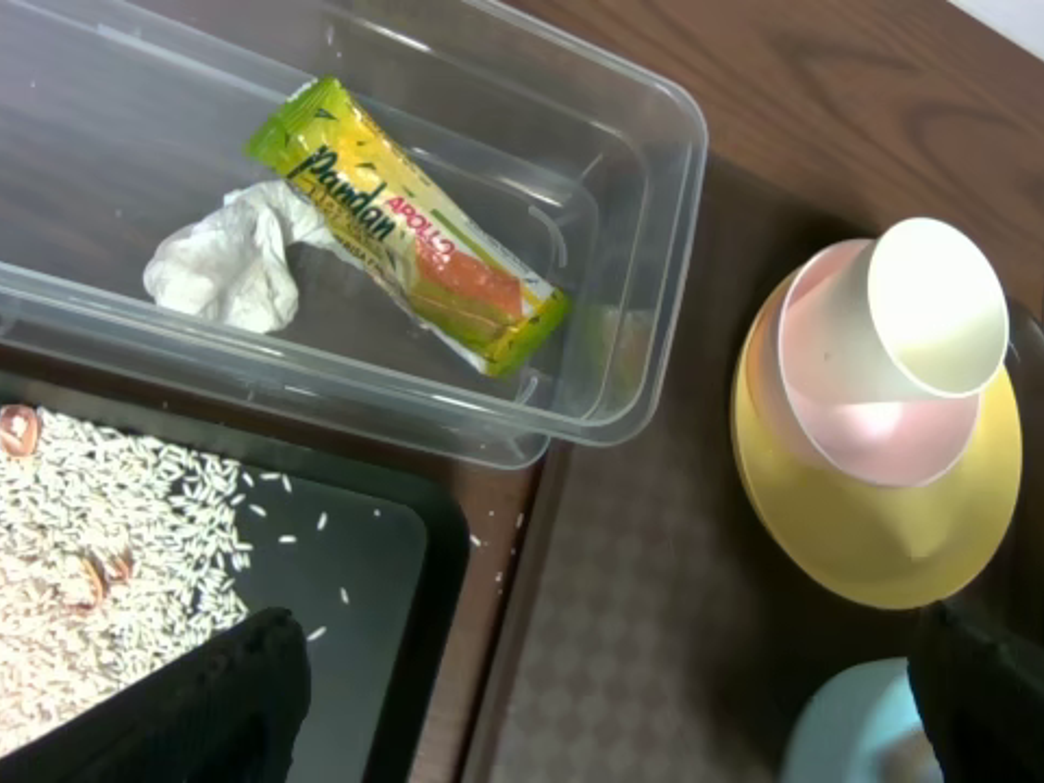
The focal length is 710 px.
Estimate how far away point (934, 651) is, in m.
0.091
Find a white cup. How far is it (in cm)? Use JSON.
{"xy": [936, 305], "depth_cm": 30.6}
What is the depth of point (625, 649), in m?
0.317
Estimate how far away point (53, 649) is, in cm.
24.2
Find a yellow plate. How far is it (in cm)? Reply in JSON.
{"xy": [884, 542], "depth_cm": 36.8}
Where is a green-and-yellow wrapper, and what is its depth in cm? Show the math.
Position in the image: (403, 229)
Edges: (279, 106), (534, 349)
Span in the image = sqrt((534 - 279)^2 + (349 - 106)^2) = 352 px
True span ≈ 13.5 cm
Distance from the camera = focal length * true span / span in the image = 710 * 13.5 / 352 = 27.2 cm
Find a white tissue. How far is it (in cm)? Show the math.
Position in the image: (229, 259)
Edges: (199, 220), (294, 316)
Span in the image = sqrt((294 - 199)^2 + (316 - 220)^2) = 135 px
True span ≈ 4.7 cm
Distance from the camera = focal length * true span / span in the image = 710 * 4.7 / 135 = 24.7 cm
